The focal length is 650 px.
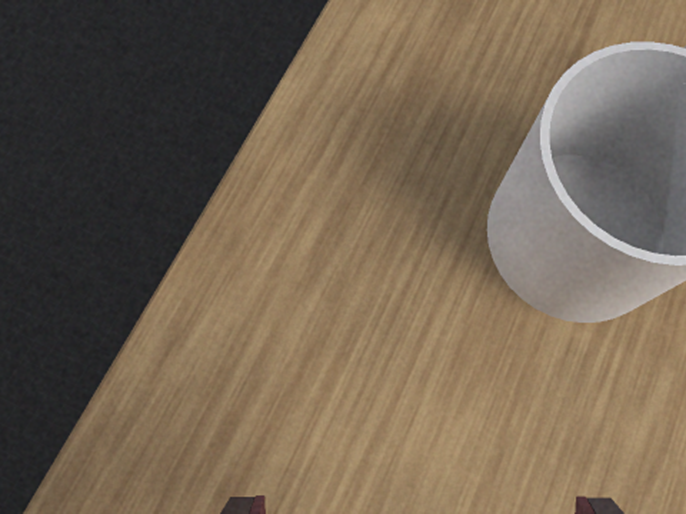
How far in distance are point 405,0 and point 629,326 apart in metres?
0.186

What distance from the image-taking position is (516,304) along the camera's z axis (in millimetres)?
271

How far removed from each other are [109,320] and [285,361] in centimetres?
97.0

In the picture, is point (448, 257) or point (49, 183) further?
point (49, 183)

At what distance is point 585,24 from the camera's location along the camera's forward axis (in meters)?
0.314

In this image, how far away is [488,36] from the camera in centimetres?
31.2

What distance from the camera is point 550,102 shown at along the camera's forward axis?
0.208 m

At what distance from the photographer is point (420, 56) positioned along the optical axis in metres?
0.309

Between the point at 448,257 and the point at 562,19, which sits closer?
the point at 448,257

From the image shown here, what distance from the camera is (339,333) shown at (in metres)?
0.268

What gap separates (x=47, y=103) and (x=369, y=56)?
1.153m

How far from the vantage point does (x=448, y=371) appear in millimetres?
263

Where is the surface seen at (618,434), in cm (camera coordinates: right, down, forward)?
(11.0, 7.1, 25.4)

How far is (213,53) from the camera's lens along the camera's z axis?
1.320 meters

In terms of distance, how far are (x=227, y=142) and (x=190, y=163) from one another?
0.081 metres

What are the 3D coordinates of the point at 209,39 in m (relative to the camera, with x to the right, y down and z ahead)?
(-0.269, -0.440, 1.331)
